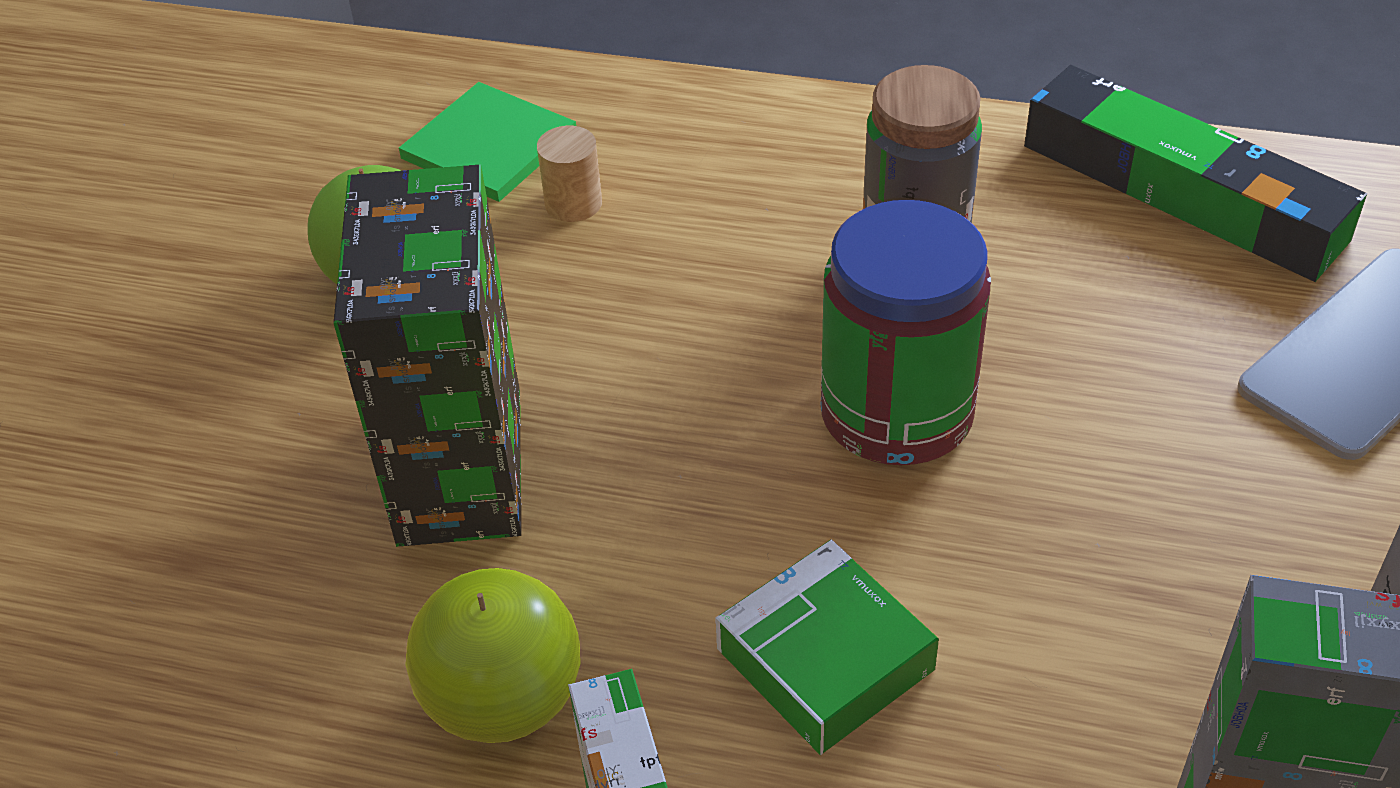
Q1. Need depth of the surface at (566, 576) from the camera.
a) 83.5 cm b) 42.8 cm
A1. a) 83.5 cm

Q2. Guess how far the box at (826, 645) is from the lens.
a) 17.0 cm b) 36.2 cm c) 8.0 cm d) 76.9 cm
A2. d) 76.9 cm

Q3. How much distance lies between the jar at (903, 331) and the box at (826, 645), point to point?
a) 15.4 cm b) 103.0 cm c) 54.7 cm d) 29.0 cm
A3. a) 15.4 cm

